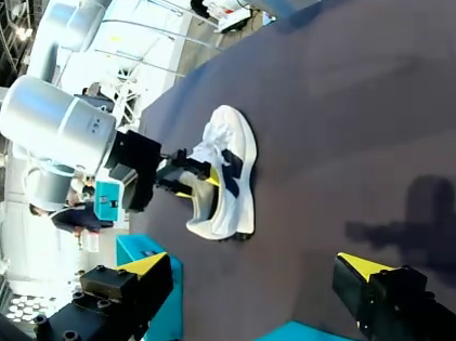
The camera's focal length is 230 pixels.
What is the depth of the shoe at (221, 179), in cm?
46.3
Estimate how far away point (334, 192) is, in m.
0.337
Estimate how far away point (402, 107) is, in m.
0.270
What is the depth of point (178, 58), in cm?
289.2
